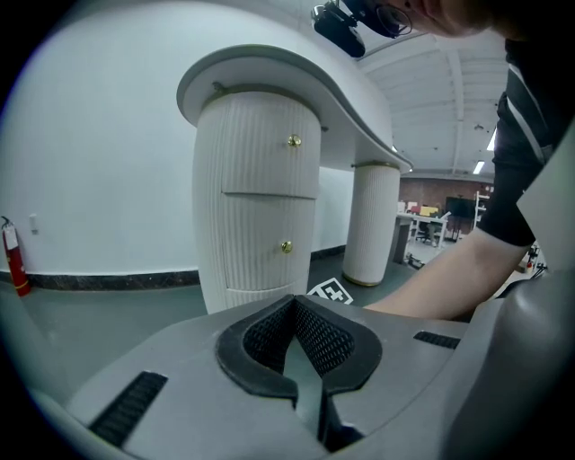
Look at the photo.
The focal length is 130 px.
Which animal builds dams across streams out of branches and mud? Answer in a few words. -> The beaver
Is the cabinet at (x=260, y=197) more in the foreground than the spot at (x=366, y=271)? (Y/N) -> Y
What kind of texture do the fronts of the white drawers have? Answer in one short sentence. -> They have narrow vertical ridges running down them.
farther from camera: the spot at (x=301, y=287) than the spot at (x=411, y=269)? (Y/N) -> N
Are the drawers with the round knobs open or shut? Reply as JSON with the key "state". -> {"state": "shut"}
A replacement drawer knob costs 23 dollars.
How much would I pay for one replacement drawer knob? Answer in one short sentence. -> One replacement drawer knob costs 23 dollars.
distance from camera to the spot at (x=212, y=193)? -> approximately 24.8 cm
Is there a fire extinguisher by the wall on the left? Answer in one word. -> Yes
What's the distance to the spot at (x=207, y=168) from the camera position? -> approximately 24.3 cm
